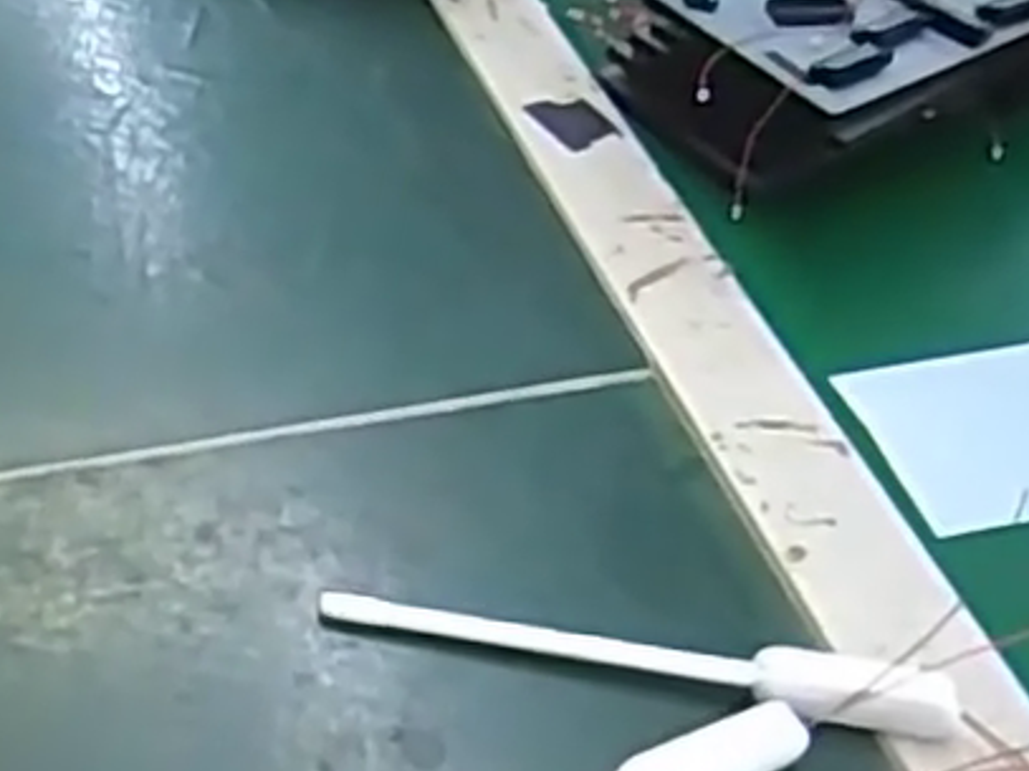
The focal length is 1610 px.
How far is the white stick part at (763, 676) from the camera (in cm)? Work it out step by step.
Edge pixels: (316, 607), (961, 712)
Actual span ~ 15.0 cm
Span in the image = sqrt((961 - 316)**2 + (712 - 607)**2) = 653 px
Depth = focal length * actual span / span in the image = 1610 * 15.0 / 653 = 37.0 cm
